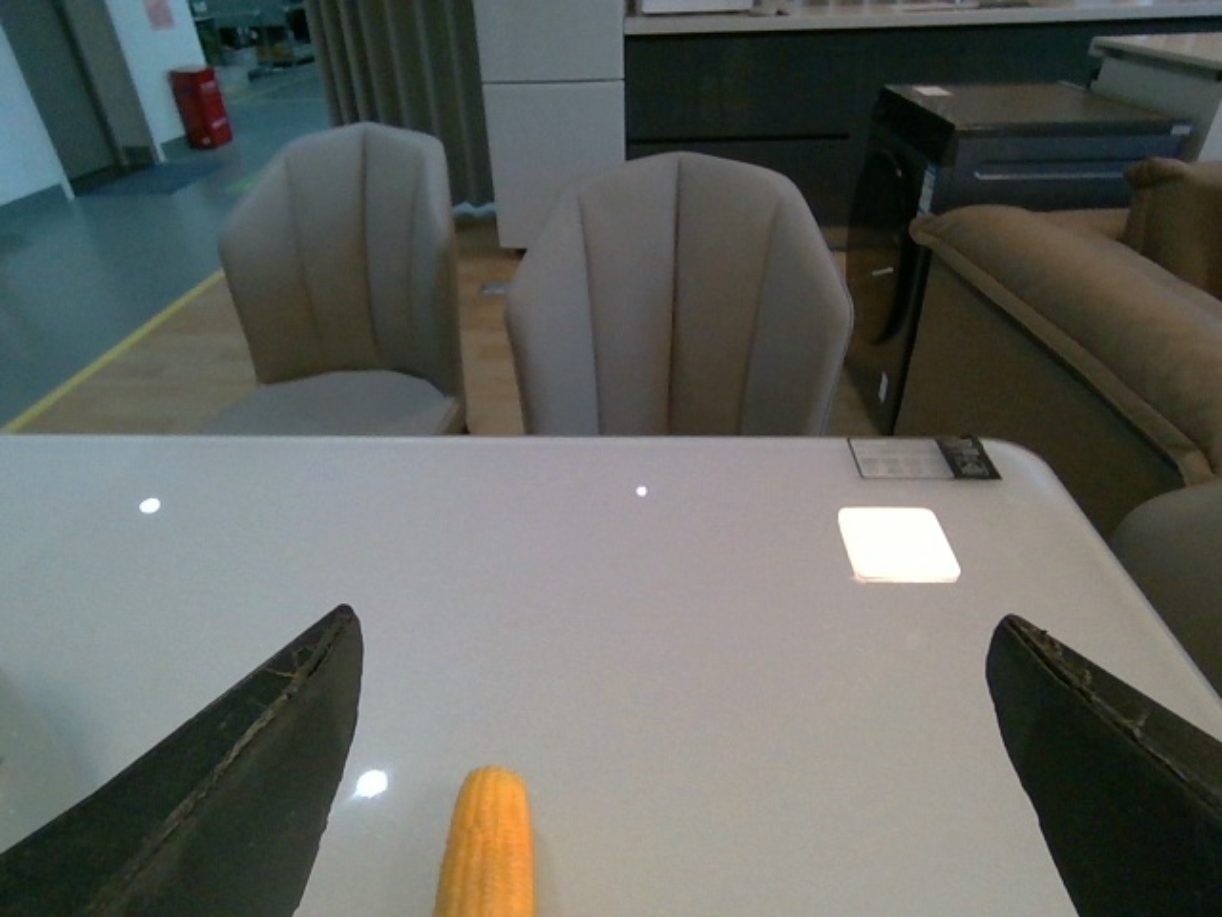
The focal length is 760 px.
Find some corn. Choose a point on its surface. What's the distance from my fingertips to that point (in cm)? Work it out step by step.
Where the fingertips would meet: at (671, 638), depth ≈ 10.0 cm
Corn: at (485, 841), depth ≈ 37.2 cm
Forward = object depth − fingertip depth = 37.2 − 10.0 = 27.2 cm
Right of the fingertips ≈ -7.0 cm
Down from the fingertips ≈ 16.1 cm
Straight-line distance = √(forward² + right² + down²) = √(27.2² + (-7.0)² + 16.1²) = 32.4 cm
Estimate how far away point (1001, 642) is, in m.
0.098
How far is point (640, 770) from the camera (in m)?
0.466
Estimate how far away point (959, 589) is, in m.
0.609
